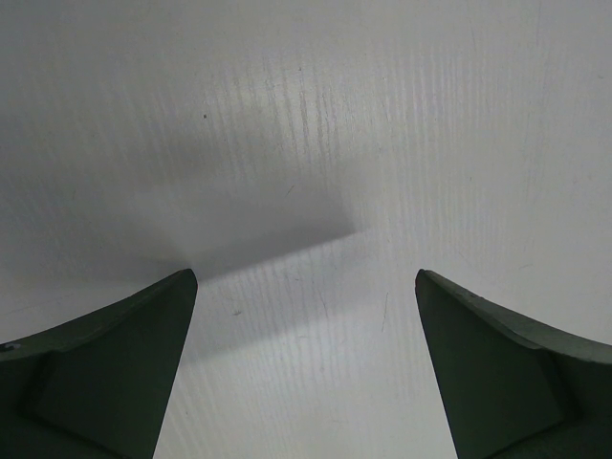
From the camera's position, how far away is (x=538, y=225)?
20.8 centimetres

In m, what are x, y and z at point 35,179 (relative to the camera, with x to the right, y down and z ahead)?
(-0.087, -0.020, 0.122)

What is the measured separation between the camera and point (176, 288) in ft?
0.42

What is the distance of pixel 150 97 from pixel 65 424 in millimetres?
98

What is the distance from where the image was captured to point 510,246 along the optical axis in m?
0.21

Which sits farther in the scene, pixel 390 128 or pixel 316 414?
pixel 316 414

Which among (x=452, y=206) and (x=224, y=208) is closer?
(x=224, y=208)

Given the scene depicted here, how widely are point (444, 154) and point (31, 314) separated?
181mm

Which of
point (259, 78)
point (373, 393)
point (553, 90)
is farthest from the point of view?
point (373, 393)

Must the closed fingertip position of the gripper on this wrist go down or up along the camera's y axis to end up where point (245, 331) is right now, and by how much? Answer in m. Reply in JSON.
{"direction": "down", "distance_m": 0.024}

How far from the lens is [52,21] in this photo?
109 mm

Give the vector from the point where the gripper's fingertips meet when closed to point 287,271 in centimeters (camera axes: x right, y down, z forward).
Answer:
(-0.4, -0.3, 1.7)

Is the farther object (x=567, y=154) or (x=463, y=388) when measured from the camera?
(x=567, y=154)

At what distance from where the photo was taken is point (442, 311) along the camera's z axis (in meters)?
0.12

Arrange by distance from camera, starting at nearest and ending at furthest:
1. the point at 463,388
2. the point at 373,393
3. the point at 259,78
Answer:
the point at 463,388 → the point at 259,78 → the point at 373,393

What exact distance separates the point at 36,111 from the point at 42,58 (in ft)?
0.05

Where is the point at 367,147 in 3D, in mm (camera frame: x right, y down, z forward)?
(28, -39, 157)

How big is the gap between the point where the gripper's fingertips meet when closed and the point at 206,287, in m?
0.04

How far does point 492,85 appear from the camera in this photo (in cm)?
16.6

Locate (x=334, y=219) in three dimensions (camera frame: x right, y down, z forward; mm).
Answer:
(14, -9, 164)

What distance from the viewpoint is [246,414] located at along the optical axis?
189 mm

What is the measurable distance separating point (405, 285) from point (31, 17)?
0.18m

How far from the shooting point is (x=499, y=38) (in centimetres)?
15.8

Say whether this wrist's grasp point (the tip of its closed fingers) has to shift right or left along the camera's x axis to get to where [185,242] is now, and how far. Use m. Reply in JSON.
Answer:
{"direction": "left", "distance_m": 0.044}

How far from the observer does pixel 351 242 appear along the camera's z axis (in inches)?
6.76

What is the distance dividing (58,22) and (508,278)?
237 millimetres

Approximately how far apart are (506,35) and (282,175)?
0.12 meters
